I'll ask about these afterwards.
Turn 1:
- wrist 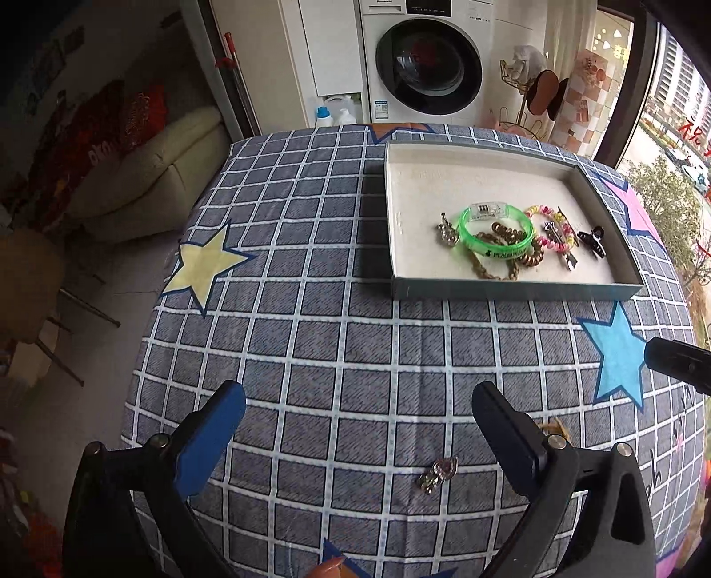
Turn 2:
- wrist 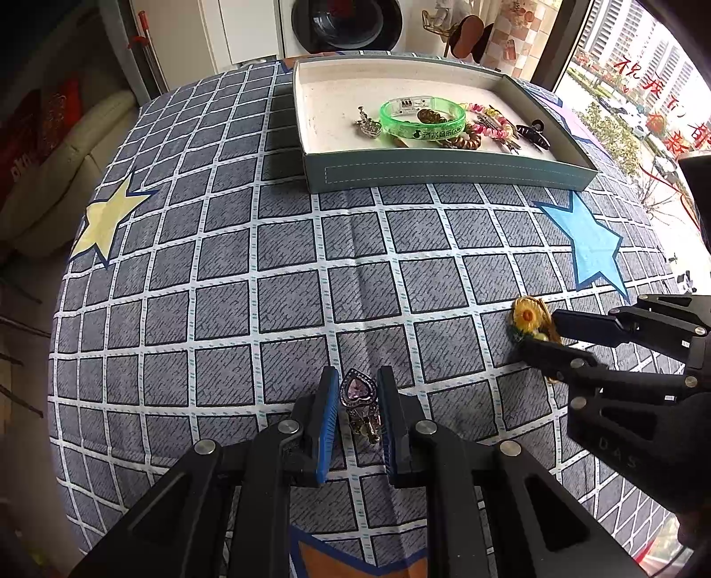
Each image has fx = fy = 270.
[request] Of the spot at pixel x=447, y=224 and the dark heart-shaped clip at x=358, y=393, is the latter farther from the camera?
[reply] No.
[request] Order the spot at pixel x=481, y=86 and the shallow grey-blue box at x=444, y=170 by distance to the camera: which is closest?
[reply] The shallow grey-blue box at x=444, y=170.
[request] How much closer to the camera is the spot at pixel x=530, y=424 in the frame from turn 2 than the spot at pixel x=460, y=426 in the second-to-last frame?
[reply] 5.1cm.
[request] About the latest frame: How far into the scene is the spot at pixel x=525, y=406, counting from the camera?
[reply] 13.5cm.
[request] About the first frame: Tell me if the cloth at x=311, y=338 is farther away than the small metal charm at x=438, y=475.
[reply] Yes.
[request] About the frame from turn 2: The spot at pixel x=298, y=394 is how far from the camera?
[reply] 13.5cm.
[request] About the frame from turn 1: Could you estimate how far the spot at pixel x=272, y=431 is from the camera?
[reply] 19.4cm.
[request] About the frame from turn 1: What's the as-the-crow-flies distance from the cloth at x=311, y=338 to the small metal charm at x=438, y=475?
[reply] 14.9cm.
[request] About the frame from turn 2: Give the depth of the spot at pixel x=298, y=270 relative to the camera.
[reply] 16.0cm.
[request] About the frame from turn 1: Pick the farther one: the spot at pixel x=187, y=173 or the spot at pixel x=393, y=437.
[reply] The spot at pixel x=187, y=173.
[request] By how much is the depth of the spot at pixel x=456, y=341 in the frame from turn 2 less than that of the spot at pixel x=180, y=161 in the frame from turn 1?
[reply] 62.6cm.
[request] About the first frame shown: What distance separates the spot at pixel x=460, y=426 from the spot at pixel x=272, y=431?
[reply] 14.5cm.
